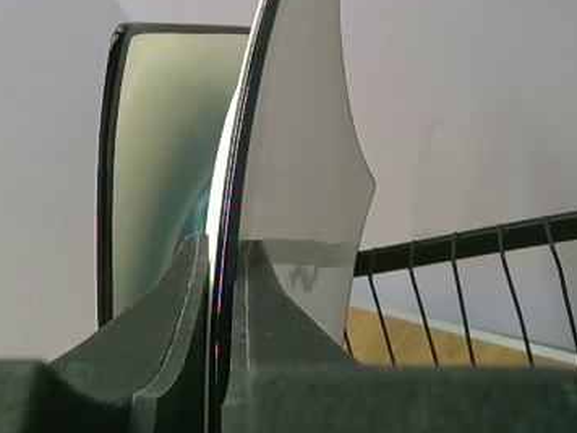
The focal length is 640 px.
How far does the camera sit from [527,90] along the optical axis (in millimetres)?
458

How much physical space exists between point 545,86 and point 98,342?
431mm

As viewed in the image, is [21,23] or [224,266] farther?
[21,23]

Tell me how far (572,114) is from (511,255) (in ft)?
0.510

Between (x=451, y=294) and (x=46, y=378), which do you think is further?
(x=451, y=294)

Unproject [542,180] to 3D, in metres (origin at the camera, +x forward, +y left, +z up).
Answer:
(0.505, -0.198, 0.028)

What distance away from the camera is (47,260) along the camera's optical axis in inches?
25.28

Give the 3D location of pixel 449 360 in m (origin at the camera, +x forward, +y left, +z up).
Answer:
(0.603, -0.148, -0.132)

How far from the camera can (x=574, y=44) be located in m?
0.415

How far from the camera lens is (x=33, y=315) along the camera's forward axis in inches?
25.10

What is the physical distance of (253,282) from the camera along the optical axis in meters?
0.111

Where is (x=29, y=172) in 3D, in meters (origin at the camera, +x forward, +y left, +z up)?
(0.620, 0.259, 0.044)

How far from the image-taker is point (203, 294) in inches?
4.18

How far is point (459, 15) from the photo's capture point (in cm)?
44.8

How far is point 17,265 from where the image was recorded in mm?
621

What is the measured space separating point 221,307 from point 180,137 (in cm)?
11.0

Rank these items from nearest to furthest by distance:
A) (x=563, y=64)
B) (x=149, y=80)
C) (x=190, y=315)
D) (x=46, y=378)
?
(x=46, y=378), (x=190, y=315), (x=149, y=80), (x=563, y=64)

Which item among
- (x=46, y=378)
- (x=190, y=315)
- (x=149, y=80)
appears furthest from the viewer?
(x=149, y=80)

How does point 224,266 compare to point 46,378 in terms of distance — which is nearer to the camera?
point 46,378

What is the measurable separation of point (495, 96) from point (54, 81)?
0.423 metres

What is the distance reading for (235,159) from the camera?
5.10 inches

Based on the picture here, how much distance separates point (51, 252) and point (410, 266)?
1.384 ft

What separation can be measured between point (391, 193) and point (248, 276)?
0.518 meters
